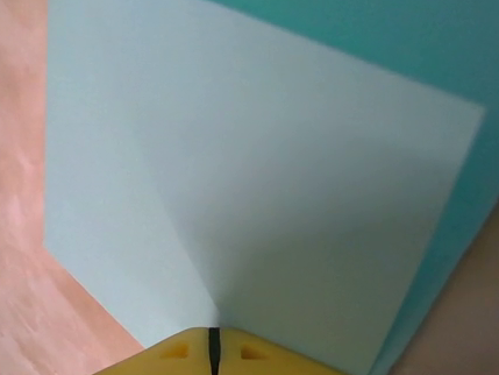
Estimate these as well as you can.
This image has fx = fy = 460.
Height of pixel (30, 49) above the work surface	0.000 meters
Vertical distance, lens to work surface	0.059 meters
